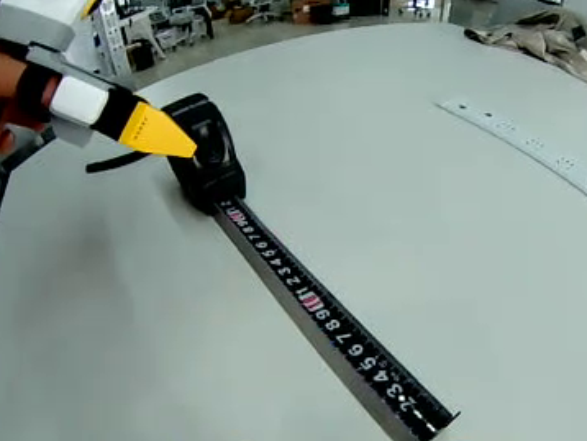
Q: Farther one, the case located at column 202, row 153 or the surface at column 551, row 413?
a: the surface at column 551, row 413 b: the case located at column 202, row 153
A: b
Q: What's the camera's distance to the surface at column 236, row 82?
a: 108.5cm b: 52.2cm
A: b
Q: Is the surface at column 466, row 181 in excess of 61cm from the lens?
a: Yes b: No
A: b
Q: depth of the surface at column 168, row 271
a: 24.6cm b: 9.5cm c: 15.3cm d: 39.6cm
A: a
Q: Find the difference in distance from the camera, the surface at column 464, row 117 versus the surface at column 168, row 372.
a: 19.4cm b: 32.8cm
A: a
